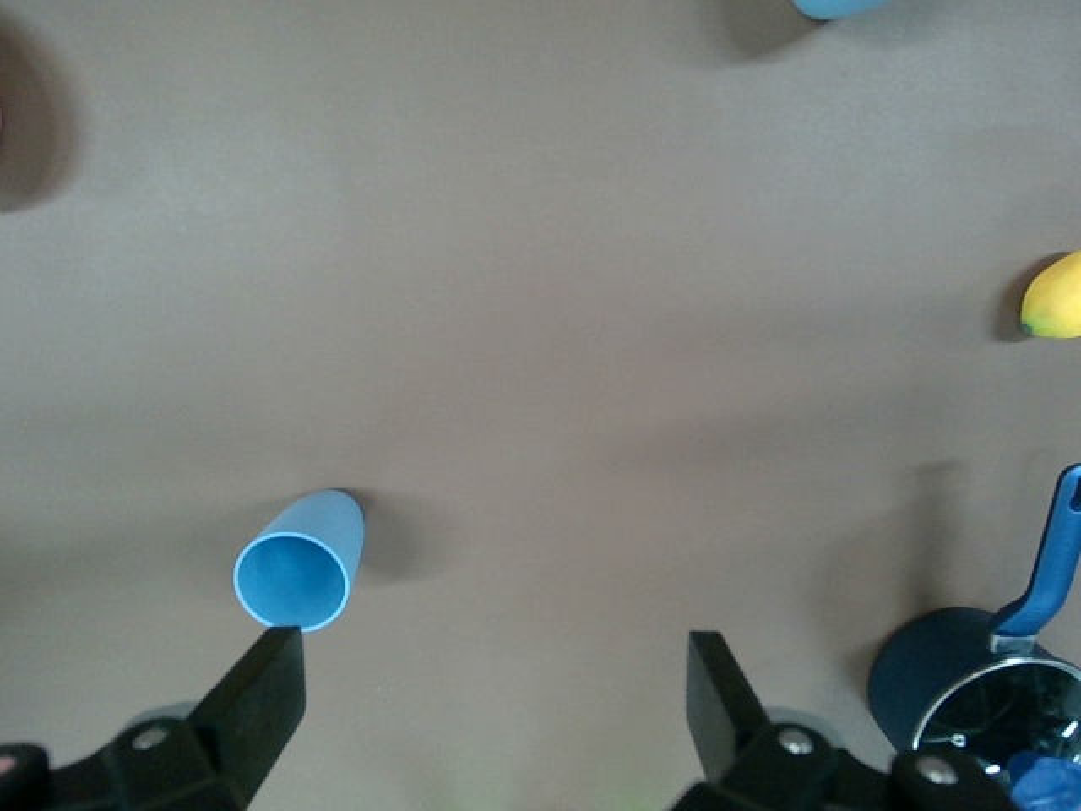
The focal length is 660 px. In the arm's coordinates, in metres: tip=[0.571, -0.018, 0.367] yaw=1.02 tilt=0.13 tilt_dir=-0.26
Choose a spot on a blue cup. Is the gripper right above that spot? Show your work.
Blue cup: pixel (294, 573)
Going straight down, the gripper lands at: (507, 371)
Error right in the picture ≈ -0.169 m
Error up in the picture ≈ -0.146 m
Picture right, in the arm's axes = (cos(yaw), sin(yaw)) = (cos(1.02), sin(1.02)) = (0.523, 0.852)
Picture up, in the arm's axes = (-sin(yaw), cos(yaw)) = (-0.852, 0.523)
Move = error right × picture right + error up × picture up = -0.169 × (0.523, 0.852) + (-0.146) × (-0.852, 0.523) = (0.036, -0.220) m
Goal = tip + move = (0.571, -0.018) + (0.036, -0.220) = (0.607, -0.238) m
Length of the move = √(0.036² + (-0.220)²) = 0.223 m
Lined up (within 0.02 m)? 0.223 ≥ 0.02, so no
